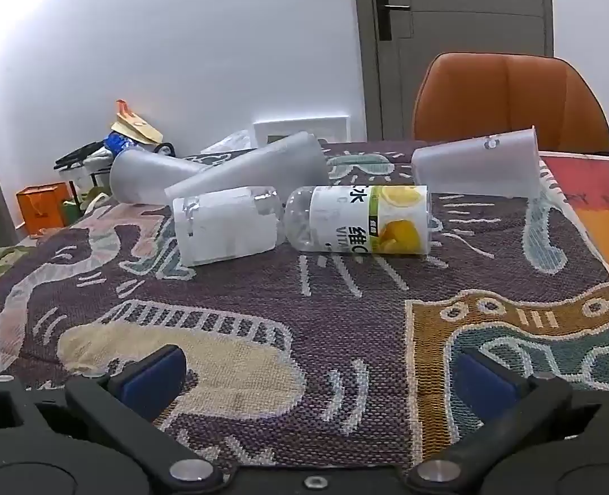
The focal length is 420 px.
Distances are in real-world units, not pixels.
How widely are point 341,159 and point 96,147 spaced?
195.6cm

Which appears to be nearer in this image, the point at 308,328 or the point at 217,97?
the point at 308,328

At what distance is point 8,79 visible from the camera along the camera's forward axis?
206.4cm

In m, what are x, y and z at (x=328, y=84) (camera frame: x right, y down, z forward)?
(0.108, -0.746, 1.826)

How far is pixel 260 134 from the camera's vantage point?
1978 mm

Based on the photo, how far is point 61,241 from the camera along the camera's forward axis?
1.655 feet

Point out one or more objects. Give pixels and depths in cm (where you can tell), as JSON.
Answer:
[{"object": "lemon-label bottle", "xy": [361, 225], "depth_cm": 35.8}, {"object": "cut clear bottle", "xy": [224, 225]}]

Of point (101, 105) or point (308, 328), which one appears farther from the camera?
point (101, 105)

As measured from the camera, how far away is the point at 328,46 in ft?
5.707

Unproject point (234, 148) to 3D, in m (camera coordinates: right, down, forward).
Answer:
(-0.320, -0.449, 1.866)

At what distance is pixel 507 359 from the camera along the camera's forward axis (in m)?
0.241

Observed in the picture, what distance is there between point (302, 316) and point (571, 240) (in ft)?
0.828

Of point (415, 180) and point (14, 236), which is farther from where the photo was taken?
point (14, 236)

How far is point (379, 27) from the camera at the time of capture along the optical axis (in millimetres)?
1653

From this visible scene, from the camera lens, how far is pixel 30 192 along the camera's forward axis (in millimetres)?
2311

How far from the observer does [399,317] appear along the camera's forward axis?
0.304 m

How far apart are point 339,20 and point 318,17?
0.310ft

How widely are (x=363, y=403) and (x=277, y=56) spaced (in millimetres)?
1852
